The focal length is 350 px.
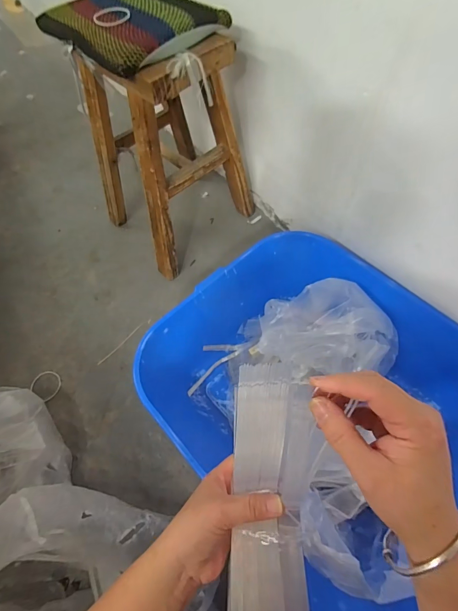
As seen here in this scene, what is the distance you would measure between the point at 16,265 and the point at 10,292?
0.325ft

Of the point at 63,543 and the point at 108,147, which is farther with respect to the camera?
the point at 108,147

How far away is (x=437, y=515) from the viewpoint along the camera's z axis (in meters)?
0.220

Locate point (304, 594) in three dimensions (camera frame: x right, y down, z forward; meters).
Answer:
(0.056, 0.215, 0.270)

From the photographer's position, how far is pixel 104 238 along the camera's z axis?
101.7 cm

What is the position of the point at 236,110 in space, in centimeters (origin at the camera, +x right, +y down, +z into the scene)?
(1.8, -48.5, 84.2)

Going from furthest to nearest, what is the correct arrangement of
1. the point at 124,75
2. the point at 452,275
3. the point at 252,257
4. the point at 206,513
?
the point at 252,257
the point at 452,275
the point at 124,75
the point at 206,513

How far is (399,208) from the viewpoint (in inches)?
24.83

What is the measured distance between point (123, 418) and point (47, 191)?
80.0 centimetres

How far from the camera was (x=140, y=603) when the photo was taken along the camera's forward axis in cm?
28.4

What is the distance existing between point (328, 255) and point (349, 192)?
0.141 m

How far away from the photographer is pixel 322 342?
657 mm

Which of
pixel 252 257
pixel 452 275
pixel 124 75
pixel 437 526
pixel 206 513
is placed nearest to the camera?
pixel 437 526

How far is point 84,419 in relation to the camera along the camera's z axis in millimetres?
768

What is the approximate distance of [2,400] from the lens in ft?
2.152

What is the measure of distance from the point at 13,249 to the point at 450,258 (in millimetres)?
1095

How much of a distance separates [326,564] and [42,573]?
0.524m

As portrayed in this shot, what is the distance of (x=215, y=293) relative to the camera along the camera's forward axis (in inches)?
29.36

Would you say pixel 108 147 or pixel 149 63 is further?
pixel 108 147

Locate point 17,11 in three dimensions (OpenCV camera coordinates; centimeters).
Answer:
(-109.6, -152.1, 170.8)

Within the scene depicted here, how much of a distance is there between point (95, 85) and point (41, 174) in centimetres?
59.7

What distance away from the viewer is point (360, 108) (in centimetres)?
58.1

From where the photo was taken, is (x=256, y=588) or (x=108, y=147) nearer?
(x=256, y=588)
